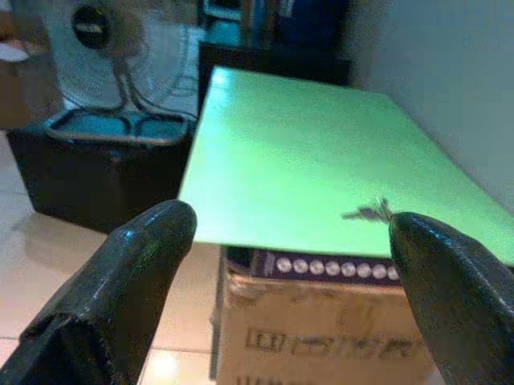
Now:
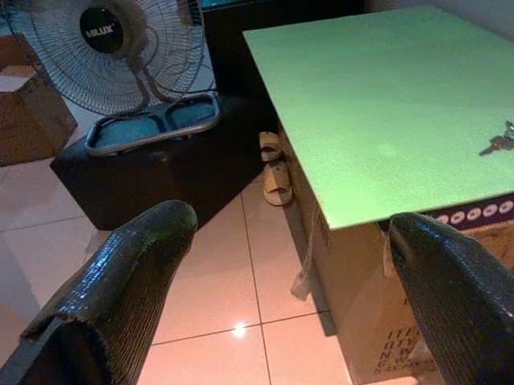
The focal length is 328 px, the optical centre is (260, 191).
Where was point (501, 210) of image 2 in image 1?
[344, 273]
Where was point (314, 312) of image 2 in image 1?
[208, 350]
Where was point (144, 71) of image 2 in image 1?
[126, 77]
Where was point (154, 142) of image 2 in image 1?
[112, 141]
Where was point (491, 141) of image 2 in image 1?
[360, 210]
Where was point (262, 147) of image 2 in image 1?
hidden
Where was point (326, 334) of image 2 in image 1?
[210, 377]
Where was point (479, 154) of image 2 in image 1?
[343, 217]
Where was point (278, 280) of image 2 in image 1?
[186, 308]
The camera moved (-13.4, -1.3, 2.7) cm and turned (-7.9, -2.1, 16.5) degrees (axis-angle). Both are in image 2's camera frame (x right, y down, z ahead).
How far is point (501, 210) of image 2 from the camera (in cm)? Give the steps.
Match in image 1: (344, 273)
Lens distortion: small
Corrected for the turn = (344, 273) rotated by (7.9, 2.1, -16.5) degrees = (368, 199)
Disparity in x = 368 − 501 = -133 px
Pixels from centre = 368 − 260 = 108 px
Depth = (focal length × move right − pixels from centre × move ahead) / disparity = (328 × (-13.4) − 108 × 2.7) / (-133) = (-4395.2 − 291.6) / (-133) = -4686.8 / (-133) = 35.2 cm
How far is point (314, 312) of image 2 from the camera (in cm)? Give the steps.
Match in image 1: (208, 350)
Lens distortion: small
Corrected for the turn = (208, 350) rotated by (7.9, 2.1, -16.5) degrees = (261, 303)
Disparity in x = 261 − 314 = -53 px
Pixels from centre = 261 − 260 = 1 px
Depth = (focal length × move right − pixels from centre × move ahead) / disparity = (328 × (-13.4) − 1 × 2.7) / (-53) = (-4395.2 − 2.7) / (-53) = -4397.9 / (-53) = 83.0 cm
